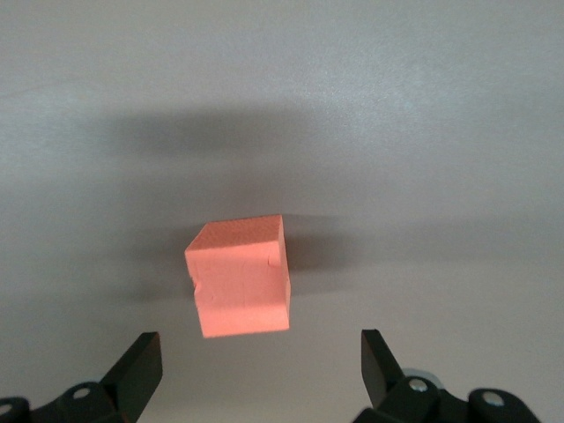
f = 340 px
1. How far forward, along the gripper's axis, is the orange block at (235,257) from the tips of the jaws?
5.3 centimetres from the fingertips.
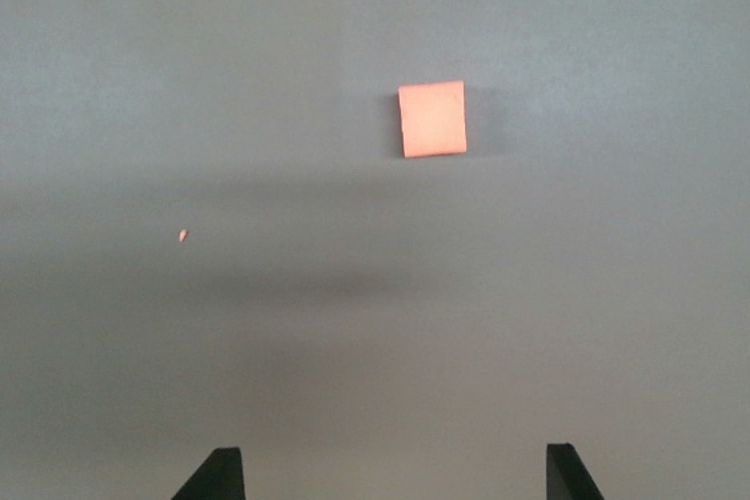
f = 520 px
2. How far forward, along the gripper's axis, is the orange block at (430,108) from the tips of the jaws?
32.9 centimetres from the fingertips.
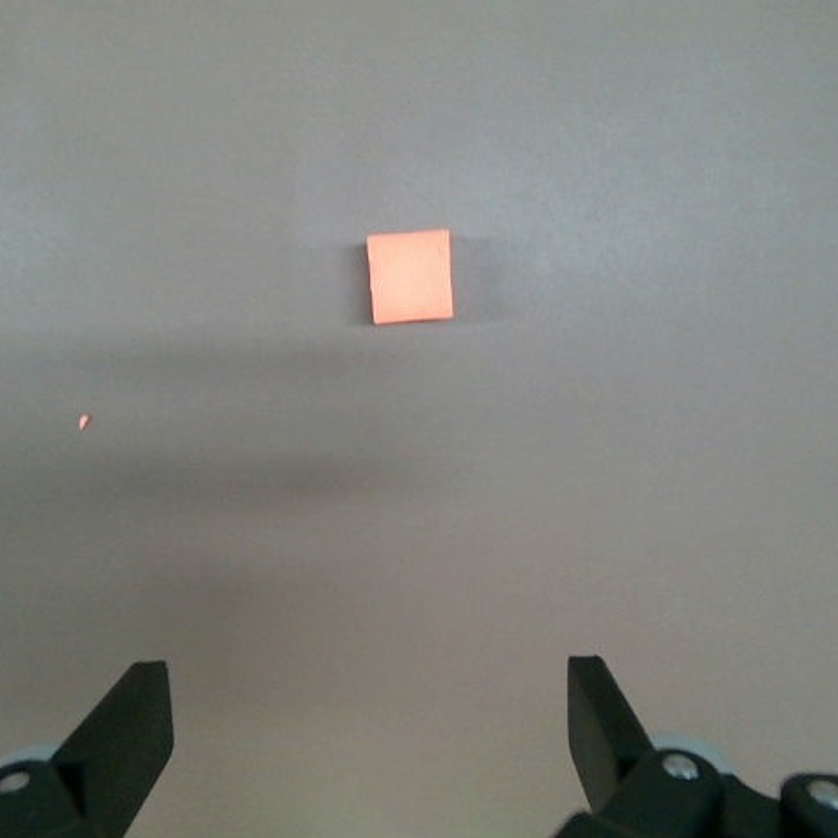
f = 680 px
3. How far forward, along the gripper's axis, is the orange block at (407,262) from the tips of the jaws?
34.2 centimetres from the fingertips.
